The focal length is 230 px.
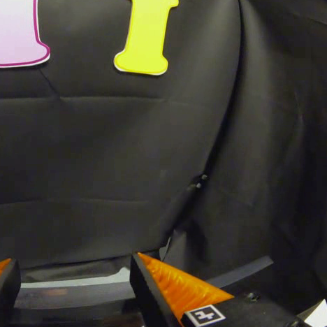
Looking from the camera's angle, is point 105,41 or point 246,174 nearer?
point 105,41

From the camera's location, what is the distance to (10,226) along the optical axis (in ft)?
1.836

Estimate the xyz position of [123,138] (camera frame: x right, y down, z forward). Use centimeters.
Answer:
(-10.7, -7.7, 61.5)

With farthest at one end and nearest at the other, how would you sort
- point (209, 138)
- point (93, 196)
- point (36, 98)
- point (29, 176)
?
point (209, 138) > point (93, 196) > point (29, 176) > point (36, 98)

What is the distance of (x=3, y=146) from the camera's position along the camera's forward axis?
1.489 feet

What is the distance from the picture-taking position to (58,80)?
455 mm

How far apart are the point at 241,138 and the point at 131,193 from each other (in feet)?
1.363

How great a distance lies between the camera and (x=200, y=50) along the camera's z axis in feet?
1.970

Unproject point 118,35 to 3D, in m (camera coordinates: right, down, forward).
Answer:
(-0.075, -0.357, 0.472)

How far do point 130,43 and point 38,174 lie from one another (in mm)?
466

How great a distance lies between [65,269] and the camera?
29.48 inches

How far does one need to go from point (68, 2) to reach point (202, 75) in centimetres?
42.9

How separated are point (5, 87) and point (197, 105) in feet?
1.743

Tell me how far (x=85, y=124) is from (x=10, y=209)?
360 millimetres

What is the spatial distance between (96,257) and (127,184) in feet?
1.304

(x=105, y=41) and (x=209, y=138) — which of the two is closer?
(x=105, y=41)

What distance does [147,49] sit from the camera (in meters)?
0.528

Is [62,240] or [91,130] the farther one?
[62,240]

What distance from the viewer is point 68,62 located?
1.463 feet

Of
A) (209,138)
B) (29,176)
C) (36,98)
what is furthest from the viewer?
(209,138)

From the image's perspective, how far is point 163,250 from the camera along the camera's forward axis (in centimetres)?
98.8

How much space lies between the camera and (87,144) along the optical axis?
56.9 centimetres

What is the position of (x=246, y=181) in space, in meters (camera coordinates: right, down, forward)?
(0.281, 0.061, 0.725)
